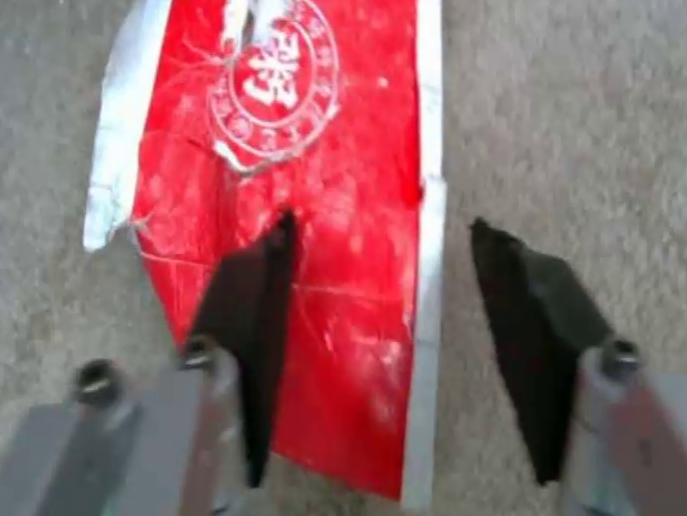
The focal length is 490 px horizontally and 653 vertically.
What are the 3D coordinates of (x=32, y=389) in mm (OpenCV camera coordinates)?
(-101, 32, 159)

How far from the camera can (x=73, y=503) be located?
68mm

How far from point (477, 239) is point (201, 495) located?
0.087m

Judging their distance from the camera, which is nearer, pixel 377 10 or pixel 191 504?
pixel 191 504

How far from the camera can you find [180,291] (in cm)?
14.4

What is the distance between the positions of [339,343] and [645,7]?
150 millimetres

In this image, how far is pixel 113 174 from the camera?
0.152 m

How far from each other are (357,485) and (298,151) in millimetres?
74

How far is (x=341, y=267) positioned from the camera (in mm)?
134

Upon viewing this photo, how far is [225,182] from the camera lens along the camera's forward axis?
0.483ft

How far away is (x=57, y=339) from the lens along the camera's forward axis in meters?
0.162

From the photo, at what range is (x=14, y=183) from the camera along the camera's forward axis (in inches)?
6.87

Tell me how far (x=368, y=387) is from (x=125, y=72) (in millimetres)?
107

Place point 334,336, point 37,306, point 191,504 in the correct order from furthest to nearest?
1. point 37,306
2. point 334,336
3. point 191,504

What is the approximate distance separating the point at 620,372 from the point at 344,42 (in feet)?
0.353

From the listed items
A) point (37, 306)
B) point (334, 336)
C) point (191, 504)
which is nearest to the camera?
point (191, 504)

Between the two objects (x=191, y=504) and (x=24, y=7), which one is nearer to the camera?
(x=191, y=504)

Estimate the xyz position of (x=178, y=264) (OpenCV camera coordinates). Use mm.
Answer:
(-49, 1, 145)

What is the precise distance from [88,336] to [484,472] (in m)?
0.131

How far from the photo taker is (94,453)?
7.3 cm

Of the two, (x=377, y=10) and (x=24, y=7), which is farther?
(x=24, y=7)

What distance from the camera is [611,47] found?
17.4 centimetres

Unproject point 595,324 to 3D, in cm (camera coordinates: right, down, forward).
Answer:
(4.7, 0.9, 8.9)
